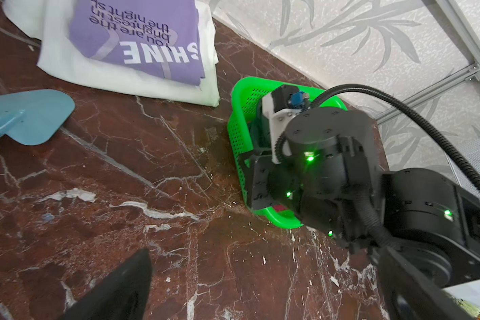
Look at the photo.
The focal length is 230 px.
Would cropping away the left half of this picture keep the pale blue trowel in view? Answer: No
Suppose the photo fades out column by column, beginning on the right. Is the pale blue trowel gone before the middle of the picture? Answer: No
